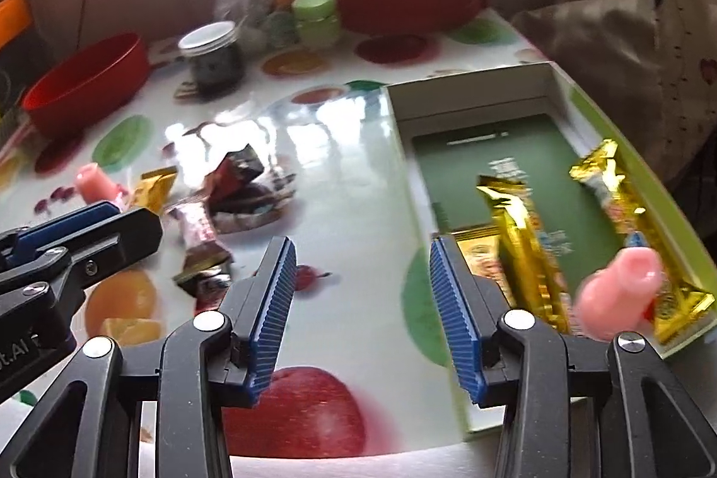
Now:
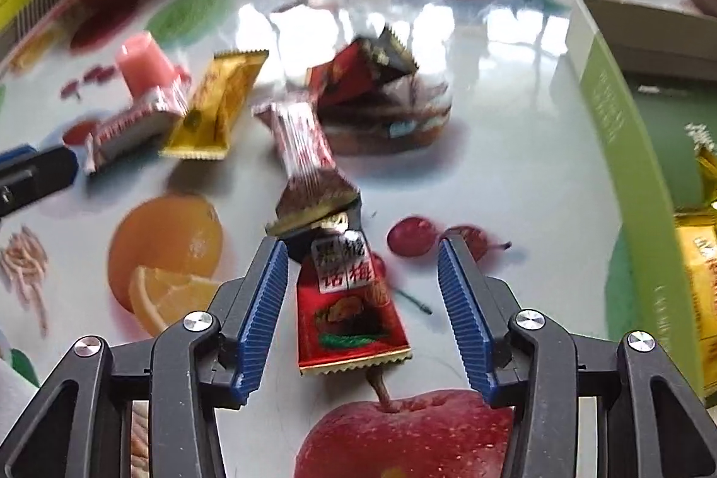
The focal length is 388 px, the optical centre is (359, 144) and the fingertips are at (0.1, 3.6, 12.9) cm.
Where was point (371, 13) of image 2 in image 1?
[253, 125]
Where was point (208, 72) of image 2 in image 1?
[137, 187]
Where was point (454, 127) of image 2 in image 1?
[297, 203]
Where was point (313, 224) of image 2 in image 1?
[198, 272]
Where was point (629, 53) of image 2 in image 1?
[438, 118]
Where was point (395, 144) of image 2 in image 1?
[258, 220]
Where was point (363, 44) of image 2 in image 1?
[230, 157]
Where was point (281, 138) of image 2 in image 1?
[183, 226]
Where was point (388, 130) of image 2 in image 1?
[253, 212]
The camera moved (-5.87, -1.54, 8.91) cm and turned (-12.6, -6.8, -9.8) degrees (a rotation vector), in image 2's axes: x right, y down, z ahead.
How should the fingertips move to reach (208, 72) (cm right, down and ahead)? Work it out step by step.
In image 1: (137, 187)
Lens distortion: too large to triangulate
Depth ≈ 20.6 cm
Right of the camera ≈ -8.6 cm
Down from the camera ≈ -4.1 cm
Offset = (right, down, depth) − fingertips = (-8.6, -4.1, 20.6) − (0.1, 3.6, 12.9) = (-8.7, -7.7, 7.7) cm
If I closed now, would that point be between the fingertips? no
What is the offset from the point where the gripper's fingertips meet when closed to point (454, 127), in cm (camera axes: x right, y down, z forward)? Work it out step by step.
In image 1: (297, 203)
Lens distortion: small
Without the rotation = (297, 203) rotated by (12.6, 6.8, 9.8) degrees = (342, 110)
Shift in x = 342 − 454 = -112 px
Pixels from centre = 342 − 359 = -17 px
Depth = (focal length × move right − pixels from centre × move ahead) / shift = (388 × (-5.87) − (-17) × 8.91) / (-112) = (-2277.56 − (-151.47)) / (-112) = -2126.09 / (-112) = 19.0 cm
Right of the camera = (x − centre x) × depth / focal length = (454 − 359) × 19.0 / 388 = 4.7 cm
Down from the camera = (y − centre y) × depth / focal length = (127 − 144) × 19.0 / 388 = -0.8 cm
Offset = (right, down, depth) − fingertips = (4.7, -0.8, 19.0) − (0.1, 3.6, 12.9) = (4.6, -4.4, 6.1) cm
If I closed now, would that point be between the fingertips? no
